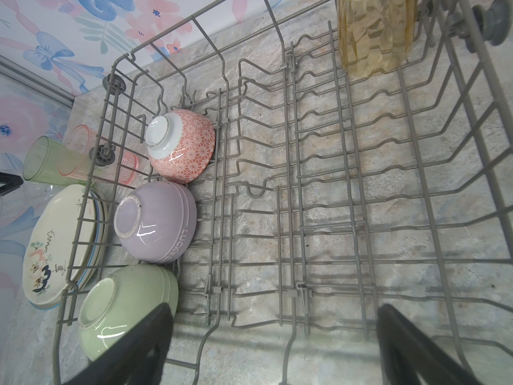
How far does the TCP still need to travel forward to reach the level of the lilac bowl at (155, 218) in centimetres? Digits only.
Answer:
17
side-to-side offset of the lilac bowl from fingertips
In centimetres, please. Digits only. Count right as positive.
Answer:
-15
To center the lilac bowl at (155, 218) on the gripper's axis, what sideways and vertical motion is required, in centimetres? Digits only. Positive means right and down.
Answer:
(-15, 6)
